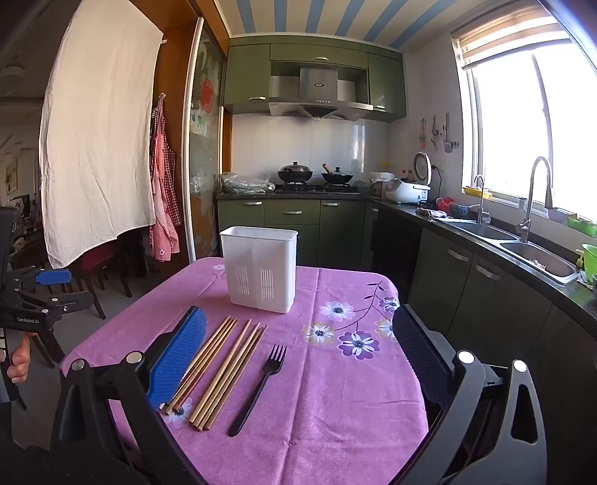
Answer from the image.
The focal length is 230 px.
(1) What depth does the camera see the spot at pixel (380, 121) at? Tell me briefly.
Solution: It's roughly 215 centimeters from the lens.
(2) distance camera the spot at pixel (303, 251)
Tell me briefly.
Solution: I'd say 203 centimeters.
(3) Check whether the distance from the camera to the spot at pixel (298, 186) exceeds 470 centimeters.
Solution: no
